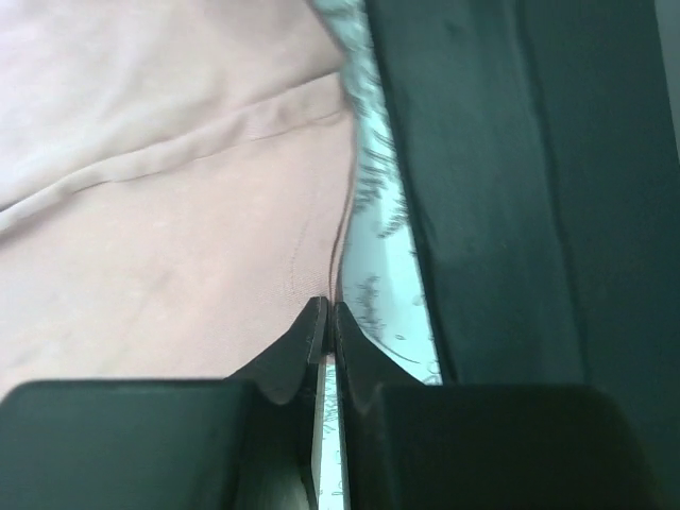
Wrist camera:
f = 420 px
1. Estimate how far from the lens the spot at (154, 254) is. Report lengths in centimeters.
22.1 cm
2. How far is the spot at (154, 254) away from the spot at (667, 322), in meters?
0.259 m
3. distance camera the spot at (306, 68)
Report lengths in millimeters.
199 mm
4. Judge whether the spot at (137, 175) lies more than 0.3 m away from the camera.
No
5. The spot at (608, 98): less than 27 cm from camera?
Yes
